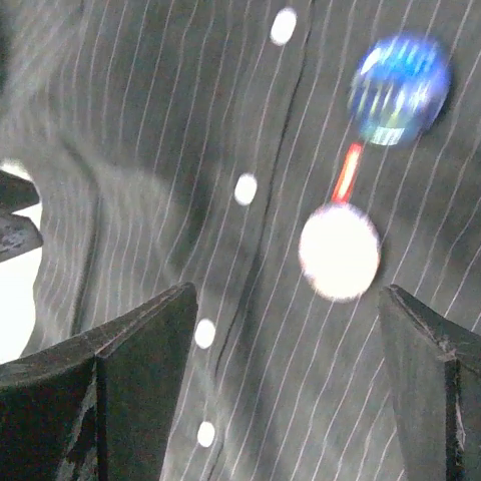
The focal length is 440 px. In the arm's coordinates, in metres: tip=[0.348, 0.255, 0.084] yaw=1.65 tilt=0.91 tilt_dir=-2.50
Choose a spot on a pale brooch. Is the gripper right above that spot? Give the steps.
Pale brooch: at (339, 251)
Going straight down, the gripper lands at: (369, 263)
Error right in the picture ~ -0.016 m
Error up in the picture ~ 0.004 m
Picture right, in the arm's axes = (cos(yaw), sin(yaw)) = (cos(1.65), sin(1.65)) = (-0.079, 0.997)
Picture up, in the arm's axes = (-sin(yaw), cos(yaw)) = (-0.997, -0.079)
Move = error right * picture right + error up * picture up = -0.016 * (-0.079, 0.997) + 0.004 * (-0.997, -0.079) = (-0.003, -0.016) m
Target = tip + move = (0.348, 0.255) + (-0.003, -0.016) = (0.345, 0.239) m
Distance to move = sqrt((-0.003)**2 + (-0.016)**2) = 0.016 m
Lined up (within 0.02 m)? 0.016 < 0.02, so yes
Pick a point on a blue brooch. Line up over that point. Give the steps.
Blue brooch: at (400, 88)
Going straight down, the gripper lands at: (369, 263)
Error right in the picture ~ 0.014 m
Error up in the picture ~ 0.075 m
Picture right, in the arm's axes = (cos(yaw), sin(yaw)) = (cos(1.65), sin(1.65)) = (-0.079, 0.997)
Picture up, in the arm's axes = (-sin(yaw), cos(yaw)) = (-0.997, -0.079)
Move = error right * picture right + error up * picture up = 0.014 * (-0.079, 0.997) + 0.075 * (-0.997, -0.079) = (-0.076, 0.008) m
Target = tip + move = (0.348, 0.255) + (-0.076, 0.008) = (0.272, 0.263) m
Distance to move = sqrt((-0.076)**2 + 0.008**2) = 0.076 m
Lined up already (within 0.02 m)? 0.076 >= 0.02, so no
